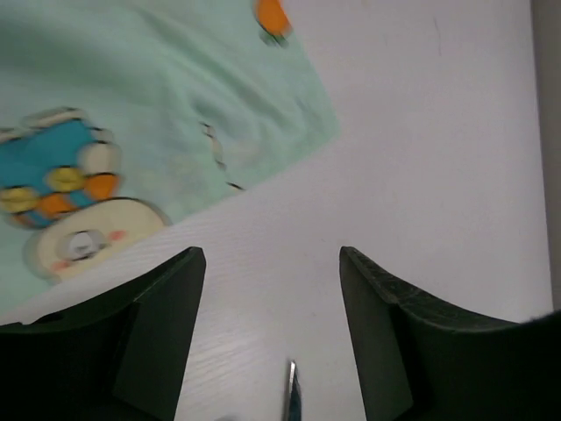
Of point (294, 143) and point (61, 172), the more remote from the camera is point (294, 143).
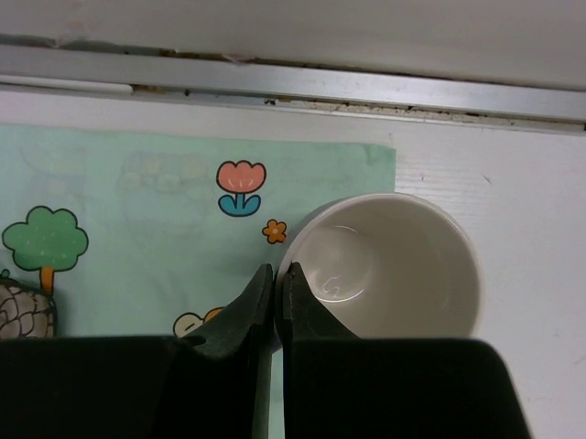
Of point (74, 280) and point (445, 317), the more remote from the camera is point (74, 280).
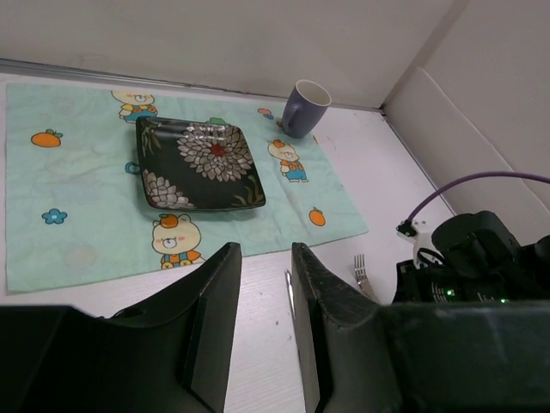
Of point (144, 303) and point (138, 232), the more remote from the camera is point (138, 232).
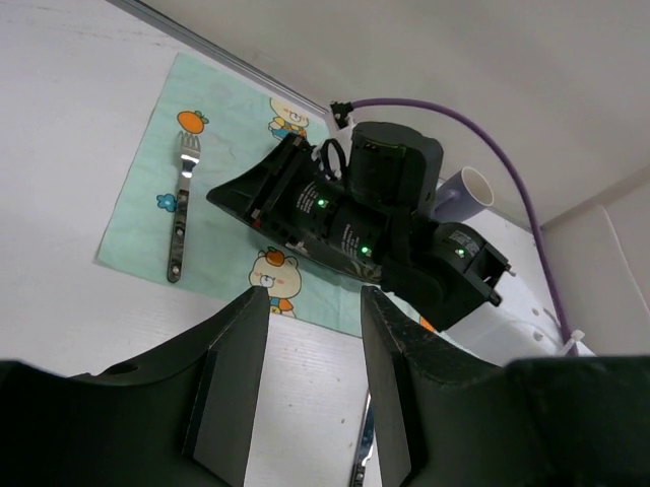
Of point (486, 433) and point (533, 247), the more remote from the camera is point (533, 247).
